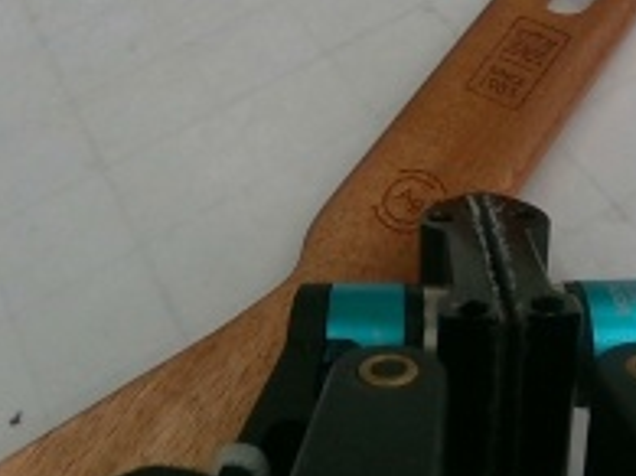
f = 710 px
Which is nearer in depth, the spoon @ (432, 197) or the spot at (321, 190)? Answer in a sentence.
The closer one is the spoon @ (432, 197).

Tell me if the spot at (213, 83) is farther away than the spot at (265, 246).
Yes.

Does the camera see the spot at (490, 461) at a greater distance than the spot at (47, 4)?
No.

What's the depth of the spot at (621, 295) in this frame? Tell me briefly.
73 mm or so.

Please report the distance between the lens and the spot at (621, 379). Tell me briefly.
Maybe 62 mm.

